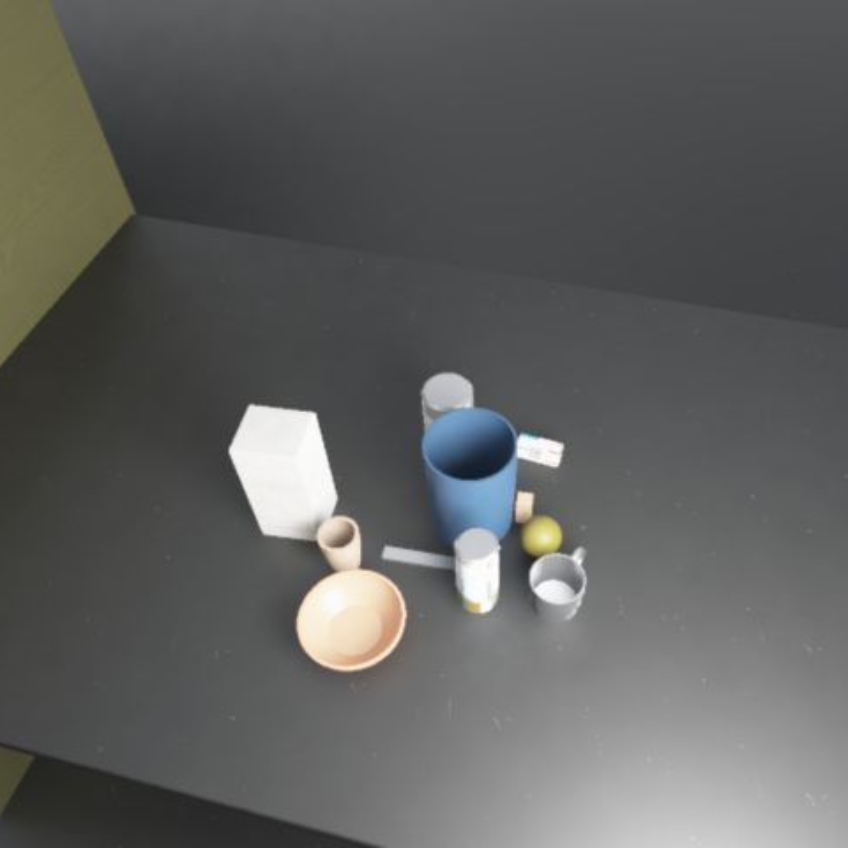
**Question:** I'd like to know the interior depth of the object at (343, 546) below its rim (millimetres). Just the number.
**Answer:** 72

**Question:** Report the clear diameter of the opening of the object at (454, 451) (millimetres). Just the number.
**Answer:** 115

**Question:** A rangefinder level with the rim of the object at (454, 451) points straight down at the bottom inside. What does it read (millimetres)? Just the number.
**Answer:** 161

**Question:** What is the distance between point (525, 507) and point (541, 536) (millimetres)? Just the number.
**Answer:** 57

